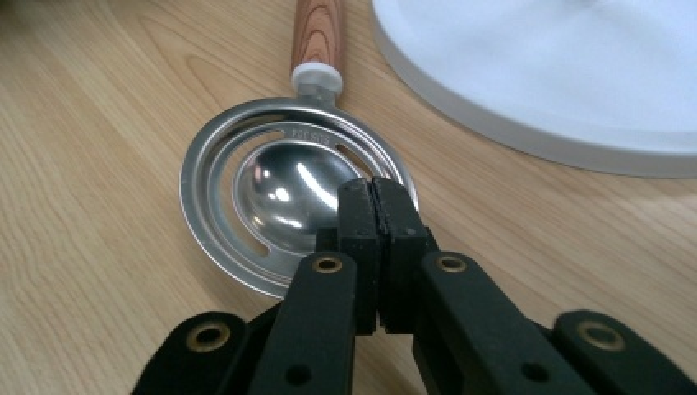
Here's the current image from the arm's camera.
The spot at (323, 218) sits 102 mm from the camera.
The depth of the spot at (464, 180) is 126 mm.
The range from the camera to the spot at (38, 346) is 102 mm.
The photo places the spot at (622, 32) at a depth of 152 mm.
From the lens, the spot at (510, 221) is about 117 mm away.
